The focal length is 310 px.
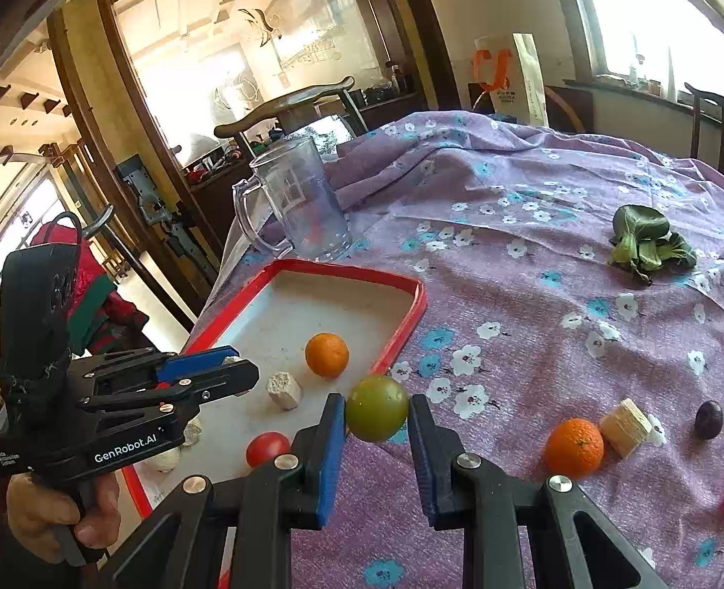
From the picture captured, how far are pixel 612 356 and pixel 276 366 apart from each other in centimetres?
28.5

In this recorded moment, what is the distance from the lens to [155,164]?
3.202 ft

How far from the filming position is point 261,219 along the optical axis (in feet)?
1.535

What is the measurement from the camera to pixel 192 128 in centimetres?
108.5

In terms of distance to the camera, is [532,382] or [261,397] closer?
[532,382]

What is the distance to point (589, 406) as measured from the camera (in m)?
0.154

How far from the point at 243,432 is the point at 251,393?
0.040m

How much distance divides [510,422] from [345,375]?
13.2cm

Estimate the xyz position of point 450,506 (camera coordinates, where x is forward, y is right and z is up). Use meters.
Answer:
(0.060, 0.021, -0.051)

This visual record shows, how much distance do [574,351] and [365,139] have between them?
41.6 centimetres

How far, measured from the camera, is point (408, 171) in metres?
0.441

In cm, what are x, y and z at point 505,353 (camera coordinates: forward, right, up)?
(21.1, 10.7, -4.2)

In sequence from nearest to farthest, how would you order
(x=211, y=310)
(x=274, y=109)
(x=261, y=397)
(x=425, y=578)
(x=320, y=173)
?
1. (x=425, y=578)
2. (x=261, y=397)
3. (x=320, y=173)
4. (x=211, y=310)
5. (x=274, y=109)

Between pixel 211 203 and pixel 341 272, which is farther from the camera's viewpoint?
pixel 211 203

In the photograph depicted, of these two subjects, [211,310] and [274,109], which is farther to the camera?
[274,109]

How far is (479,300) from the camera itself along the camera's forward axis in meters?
0.258

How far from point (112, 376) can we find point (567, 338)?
31.7cm

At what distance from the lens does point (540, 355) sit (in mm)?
198

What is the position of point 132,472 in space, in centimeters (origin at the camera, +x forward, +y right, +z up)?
(20.6, -23.5, -16.9)

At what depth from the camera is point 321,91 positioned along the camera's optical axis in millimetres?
771

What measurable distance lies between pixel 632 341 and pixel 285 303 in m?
0.345

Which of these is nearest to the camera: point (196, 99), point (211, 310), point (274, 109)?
point (211, 310)

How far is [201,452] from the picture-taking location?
0.739ft
